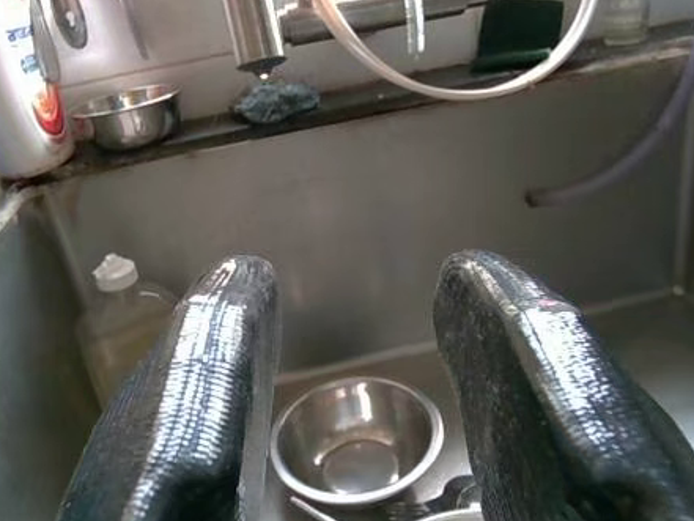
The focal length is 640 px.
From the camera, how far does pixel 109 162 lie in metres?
0.465

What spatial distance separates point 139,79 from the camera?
0.489 meters

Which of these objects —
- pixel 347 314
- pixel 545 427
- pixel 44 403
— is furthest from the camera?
pixel 347 314

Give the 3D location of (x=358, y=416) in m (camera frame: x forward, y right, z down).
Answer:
(0.483, 0.008, 0.117)

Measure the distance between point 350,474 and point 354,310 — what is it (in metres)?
0.144

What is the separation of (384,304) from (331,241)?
77 mm

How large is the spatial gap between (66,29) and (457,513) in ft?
1.455

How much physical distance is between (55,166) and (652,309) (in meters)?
0.520

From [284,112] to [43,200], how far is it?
0.630 feet

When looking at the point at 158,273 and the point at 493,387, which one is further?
the point at 158,273

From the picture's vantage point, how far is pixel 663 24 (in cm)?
53.0

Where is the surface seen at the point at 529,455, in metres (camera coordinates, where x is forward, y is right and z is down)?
(0.066, 0.019, 0.020)

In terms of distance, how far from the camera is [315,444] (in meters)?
0.468

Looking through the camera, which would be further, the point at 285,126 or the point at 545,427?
the point at 285,126

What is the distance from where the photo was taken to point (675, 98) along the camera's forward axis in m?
0.511

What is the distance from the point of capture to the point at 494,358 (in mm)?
75

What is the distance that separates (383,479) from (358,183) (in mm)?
222

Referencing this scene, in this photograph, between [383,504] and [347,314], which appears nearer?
[383,504]

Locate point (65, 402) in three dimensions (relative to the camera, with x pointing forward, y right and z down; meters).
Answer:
(0.426, -0.195, 0.097)

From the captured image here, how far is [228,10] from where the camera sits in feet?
0.882

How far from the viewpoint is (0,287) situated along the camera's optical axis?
37.1cm

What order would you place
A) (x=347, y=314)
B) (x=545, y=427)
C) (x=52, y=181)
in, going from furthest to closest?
(x=347, y=314), (x=52, y=181), (x=545, y=427)

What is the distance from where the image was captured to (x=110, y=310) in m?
0.454
